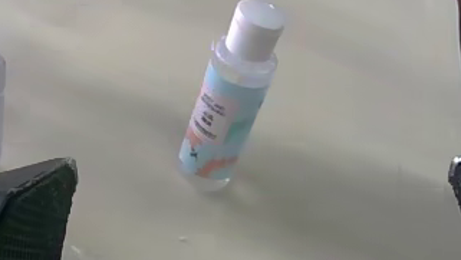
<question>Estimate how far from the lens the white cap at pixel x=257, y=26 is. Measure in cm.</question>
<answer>24.6</answer>
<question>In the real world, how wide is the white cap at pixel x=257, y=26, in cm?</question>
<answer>2.2</answer>
